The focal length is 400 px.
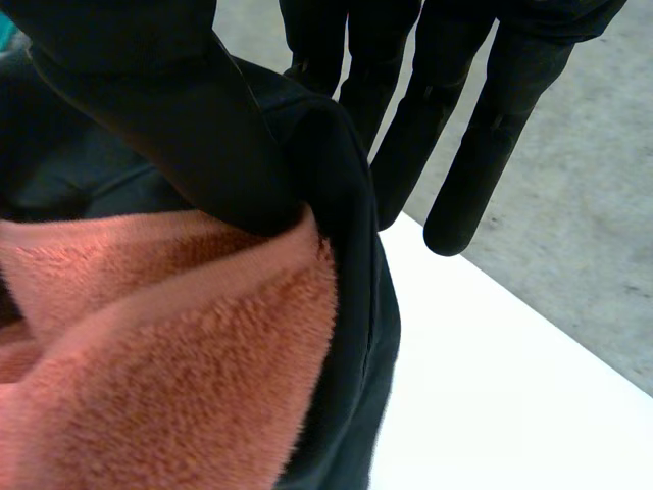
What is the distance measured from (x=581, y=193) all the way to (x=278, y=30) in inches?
23.35

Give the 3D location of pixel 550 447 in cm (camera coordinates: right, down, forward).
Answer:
(20.7, 18.8, 36.2)

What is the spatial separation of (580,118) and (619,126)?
0.046 m

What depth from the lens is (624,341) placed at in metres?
0.567

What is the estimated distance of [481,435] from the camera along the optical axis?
33.6 cm

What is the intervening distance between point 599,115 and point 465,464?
18.71 inches

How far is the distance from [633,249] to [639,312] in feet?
0.297

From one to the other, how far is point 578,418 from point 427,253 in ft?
0.855

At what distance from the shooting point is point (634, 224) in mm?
529

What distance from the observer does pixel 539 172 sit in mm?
577

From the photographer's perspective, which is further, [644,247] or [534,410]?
[644,247]

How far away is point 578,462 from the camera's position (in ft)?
1.191

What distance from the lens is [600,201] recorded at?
0.545 m

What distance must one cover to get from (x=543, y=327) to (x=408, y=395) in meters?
0.336

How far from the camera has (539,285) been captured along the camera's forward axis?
0.612m

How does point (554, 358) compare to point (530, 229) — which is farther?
point (530, 229)

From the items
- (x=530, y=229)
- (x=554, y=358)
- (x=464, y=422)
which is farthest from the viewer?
(x=530, y=229)

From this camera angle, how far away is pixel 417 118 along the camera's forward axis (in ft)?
0.404

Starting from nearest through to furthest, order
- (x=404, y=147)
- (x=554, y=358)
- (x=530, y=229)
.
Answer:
(x=404, y=147)
(x=554, y=358)
(x=530, y=229)

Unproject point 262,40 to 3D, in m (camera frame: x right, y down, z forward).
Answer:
(-0.118, -0.395, 0.785)

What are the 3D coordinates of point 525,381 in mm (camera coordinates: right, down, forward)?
(221, 152, 435)

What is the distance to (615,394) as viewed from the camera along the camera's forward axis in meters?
0.506

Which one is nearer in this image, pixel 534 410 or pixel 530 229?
pixel 534 410
